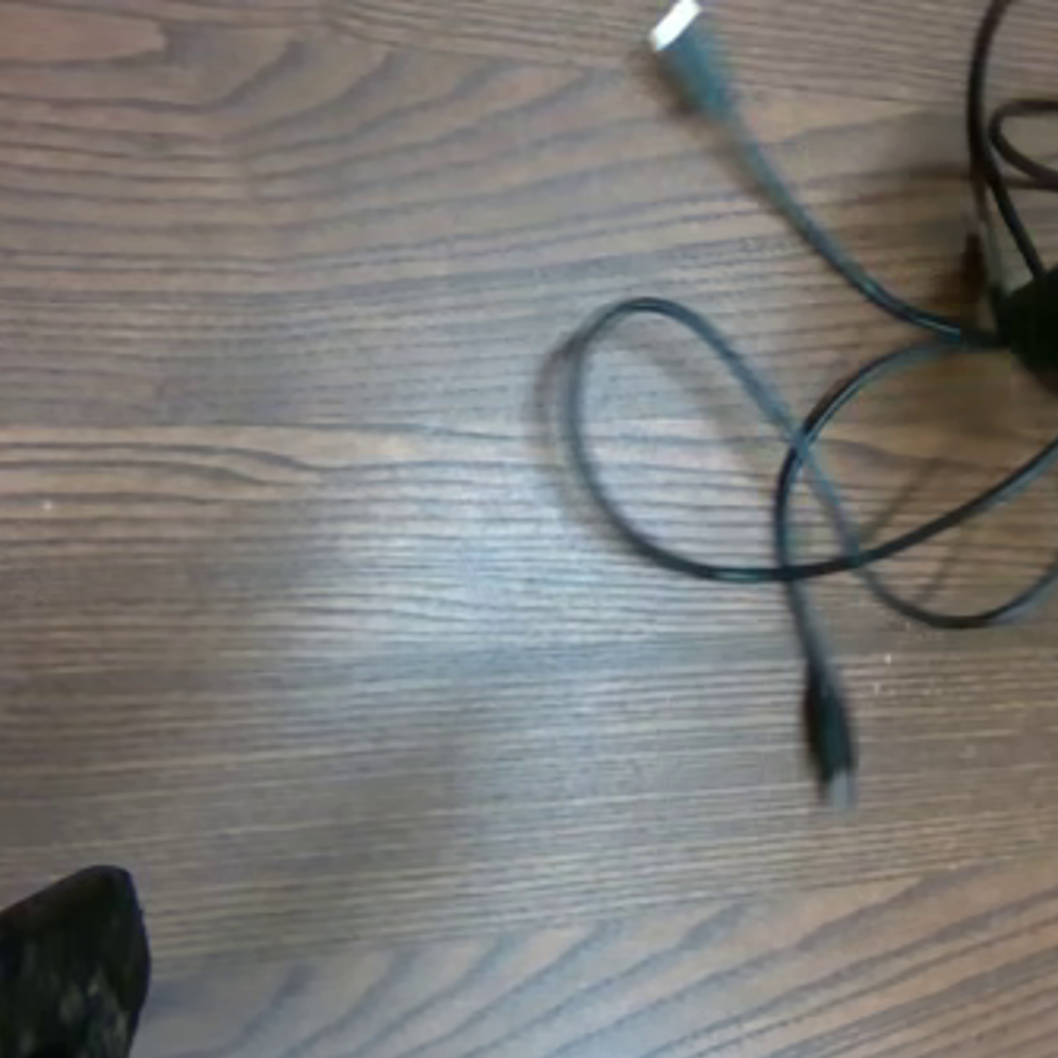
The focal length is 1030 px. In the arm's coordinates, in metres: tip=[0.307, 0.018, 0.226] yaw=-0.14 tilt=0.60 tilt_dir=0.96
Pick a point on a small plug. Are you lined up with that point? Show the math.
Small plug: pixel (829, 724)
Spot straight below the gripper: (431, 723)
Gap right in the picture ≈ 0.135 m
Gap up in the picture ≈ -0.001 m
Picture right, in the arm's axes = (cos(yaw), sin(yaw)) = (cos(-0.14), sin(-0.14)) = (0.990, -0.140)
Picture up, in the arm's axes = (-sin(yaw), cos(yaw)) = (0.140, 0.990)
Move = gap right × picture right + gap up × picture up = 0.135 × (0.990, -0.140) + (-0.001) × (0.140, 0.990) = (0.134, -0.020) m
New position = tip + move = (0.307, 0.018) + (0.134, -0.020) = (0.441, -0.002) m
Distance to move = √(0.134² + (-0.020)²) = 0.135 m
Lined up (within 0.02 m)? 0.135 ≥ 0.02, so no
